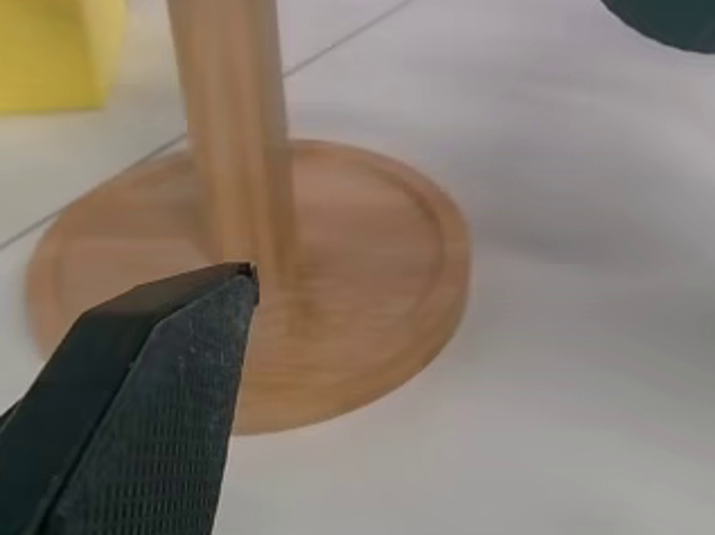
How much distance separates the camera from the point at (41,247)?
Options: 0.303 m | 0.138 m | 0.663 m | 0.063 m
0.303 m
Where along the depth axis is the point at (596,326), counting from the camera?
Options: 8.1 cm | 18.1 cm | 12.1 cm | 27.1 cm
27.1 cm
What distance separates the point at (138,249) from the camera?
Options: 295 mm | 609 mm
295 mm
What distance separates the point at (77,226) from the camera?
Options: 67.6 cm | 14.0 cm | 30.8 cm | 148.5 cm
30.8 cm
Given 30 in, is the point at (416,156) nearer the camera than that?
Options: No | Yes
Yes
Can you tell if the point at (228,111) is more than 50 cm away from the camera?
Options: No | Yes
No
